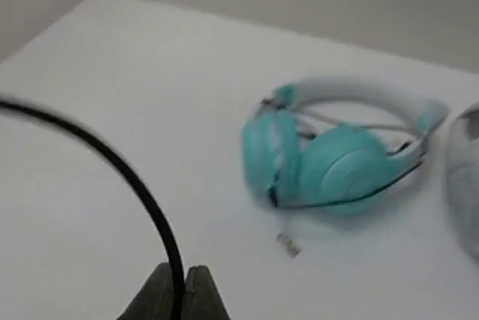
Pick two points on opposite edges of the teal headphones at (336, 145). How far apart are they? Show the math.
Real size ≈ 17.1 cm
Endpoints: (241, 133), (422, 157)
Apparent size = √((422 − 241)² + (157 − 133)²) = 183 px
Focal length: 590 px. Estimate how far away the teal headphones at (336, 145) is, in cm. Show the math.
Distance = focal length × real size / apparent size = 590 × 17.1 / 183 = 55.1 cm
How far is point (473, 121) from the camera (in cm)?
53.1
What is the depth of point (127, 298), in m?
0.544
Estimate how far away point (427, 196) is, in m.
0.561
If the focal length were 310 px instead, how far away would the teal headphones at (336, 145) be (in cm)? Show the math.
Distance = focal length × real size / apparent size = 310 × 17.1 / 183 = 29.0 cm
